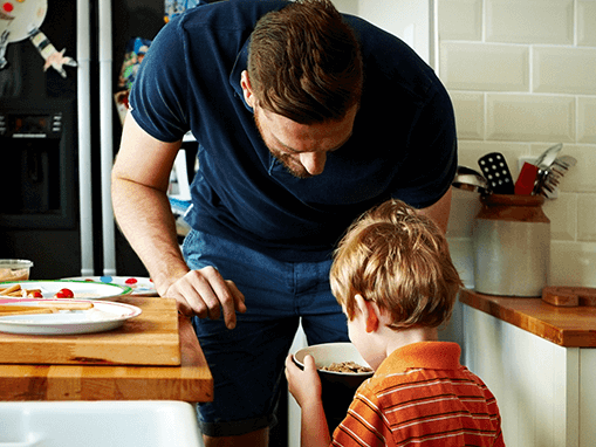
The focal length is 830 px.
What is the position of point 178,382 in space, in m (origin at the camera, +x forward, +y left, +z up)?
(0.88, 0.13, -0.17)

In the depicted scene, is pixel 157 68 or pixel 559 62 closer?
pixel 157 68

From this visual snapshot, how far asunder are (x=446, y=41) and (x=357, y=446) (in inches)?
46.8

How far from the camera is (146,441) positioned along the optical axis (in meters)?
0.86

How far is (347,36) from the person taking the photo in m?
1.17

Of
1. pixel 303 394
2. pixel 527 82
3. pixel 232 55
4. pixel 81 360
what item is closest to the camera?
pixel 81 360

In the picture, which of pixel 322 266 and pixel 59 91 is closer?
pixel 322 266

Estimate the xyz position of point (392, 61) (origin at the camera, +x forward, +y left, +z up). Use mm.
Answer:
(1467, -165, 285)

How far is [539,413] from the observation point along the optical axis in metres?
1.64

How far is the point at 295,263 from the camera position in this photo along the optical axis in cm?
173

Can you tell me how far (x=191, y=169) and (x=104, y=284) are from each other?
0.94 metres

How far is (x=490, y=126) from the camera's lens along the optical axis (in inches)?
80.7

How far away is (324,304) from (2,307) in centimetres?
79

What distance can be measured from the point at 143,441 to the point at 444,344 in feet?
1.64

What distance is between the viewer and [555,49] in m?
2.07

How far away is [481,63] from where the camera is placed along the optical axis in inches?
79.9

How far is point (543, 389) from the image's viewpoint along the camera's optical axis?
1.62 meters

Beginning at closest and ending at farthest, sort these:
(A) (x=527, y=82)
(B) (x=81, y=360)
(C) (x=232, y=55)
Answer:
1. (B) (x=81, y=360)
2. (C) (x=232, y=55)
3. (A) (x=527, y=82)

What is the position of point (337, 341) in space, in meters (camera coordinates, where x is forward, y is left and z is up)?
(1.75, -0.08, -0.25)

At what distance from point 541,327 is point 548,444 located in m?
0.23

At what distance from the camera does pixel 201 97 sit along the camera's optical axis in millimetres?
1497

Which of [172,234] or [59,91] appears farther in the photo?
[59,91]

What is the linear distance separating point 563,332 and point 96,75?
4.65ft
